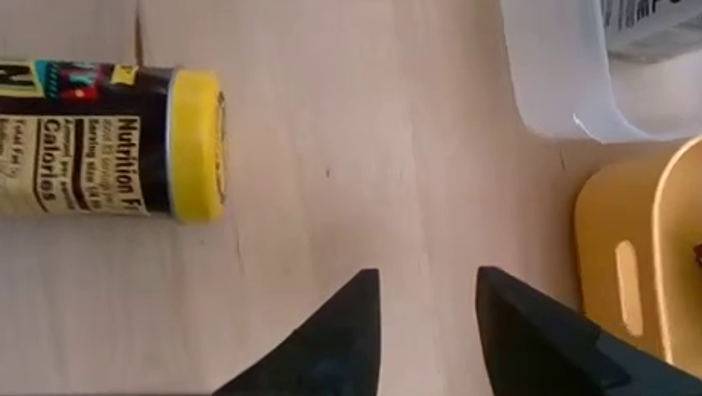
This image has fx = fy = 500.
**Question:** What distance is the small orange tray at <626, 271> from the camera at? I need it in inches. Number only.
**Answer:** 6.7

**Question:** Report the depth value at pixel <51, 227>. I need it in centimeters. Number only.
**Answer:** 18.0

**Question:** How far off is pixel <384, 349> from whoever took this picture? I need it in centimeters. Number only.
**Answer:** 20.1

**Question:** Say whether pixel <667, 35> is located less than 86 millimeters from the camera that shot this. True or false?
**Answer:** false

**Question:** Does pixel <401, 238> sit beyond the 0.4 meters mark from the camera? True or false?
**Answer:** false

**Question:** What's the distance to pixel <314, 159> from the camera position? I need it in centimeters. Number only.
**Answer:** 19.6

